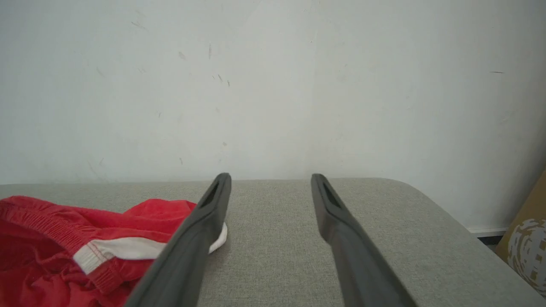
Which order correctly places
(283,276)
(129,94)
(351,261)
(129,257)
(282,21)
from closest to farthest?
1. (351,261)
2. (129,257)
3. (283,276)
4. (282,21)
5. (129,94)

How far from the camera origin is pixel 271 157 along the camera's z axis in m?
0.584

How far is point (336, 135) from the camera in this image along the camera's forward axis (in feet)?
1.838

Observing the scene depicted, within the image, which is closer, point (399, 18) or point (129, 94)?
point (399, 18)

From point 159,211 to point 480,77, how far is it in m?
0.736

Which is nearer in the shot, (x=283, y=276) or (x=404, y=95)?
(x=283, y=276)

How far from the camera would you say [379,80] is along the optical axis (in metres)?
0.493

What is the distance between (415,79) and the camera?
49.3 cm

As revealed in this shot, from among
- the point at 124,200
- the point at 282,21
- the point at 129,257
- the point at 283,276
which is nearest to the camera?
the point at 129,257

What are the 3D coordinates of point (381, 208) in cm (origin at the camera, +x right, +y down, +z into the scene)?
(19.5, 9.8, 37.1)

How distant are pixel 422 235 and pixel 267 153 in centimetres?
37.9

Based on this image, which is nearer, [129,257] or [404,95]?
[129,257]

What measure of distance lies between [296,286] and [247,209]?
15.3 centimetres

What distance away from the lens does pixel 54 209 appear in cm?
19.8

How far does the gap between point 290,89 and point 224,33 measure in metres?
0.186

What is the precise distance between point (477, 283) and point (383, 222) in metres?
0.127

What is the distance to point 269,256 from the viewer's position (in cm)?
26.7

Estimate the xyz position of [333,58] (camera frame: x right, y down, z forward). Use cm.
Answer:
(14.0, -21.2, 46.9)

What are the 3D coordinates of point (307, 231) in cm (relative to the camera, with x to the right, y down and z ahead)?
(5.4, 11.5, 30.9)

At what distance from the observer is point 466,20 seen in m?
0.440

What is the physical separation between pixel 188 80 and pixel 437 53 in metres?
0.574

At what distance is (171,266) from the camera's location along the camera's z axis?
0.062m

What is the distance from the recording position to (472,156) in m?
0.579
